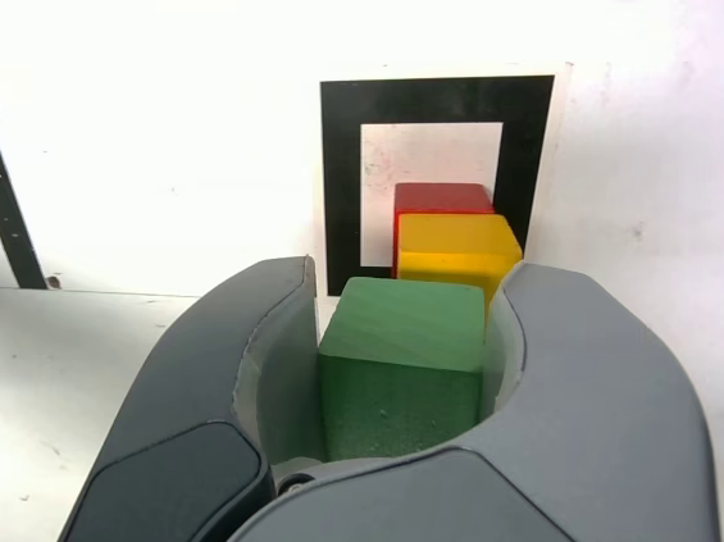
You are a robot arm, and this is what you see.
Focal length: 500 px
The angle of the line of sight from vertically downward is 25 degrees.
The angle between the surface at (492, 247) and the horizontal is 87 degrees.
